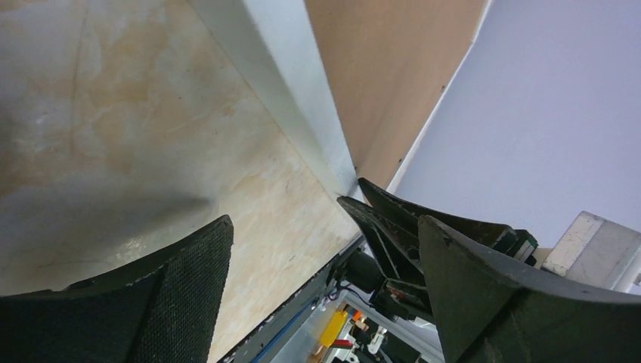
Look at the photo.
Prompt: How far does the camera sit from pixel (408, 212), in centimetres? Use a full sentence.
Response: The depth of pixel (408, 212) is 23.1 cm.

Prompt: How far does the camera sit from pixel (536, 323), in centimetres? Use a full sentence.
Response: The depth of pixel (536, 323) is 6.6 cm.

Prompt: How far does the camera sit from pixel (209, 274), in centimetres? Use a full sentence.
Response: The depth of pixel (209, 274) is 11.6 cm.

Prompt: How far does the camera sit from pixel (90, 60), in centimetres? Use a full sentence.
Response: The depth of pixel (90, 60) is 7.5 cm.

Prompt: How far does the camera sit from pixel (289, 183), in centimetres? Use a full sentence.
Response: The depth of pixel (289, 183) is 21.3 cm.

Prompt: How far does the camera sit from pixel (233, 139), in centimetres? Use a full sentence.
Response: The depth of pixel (233, 139) is 13.8 cm.

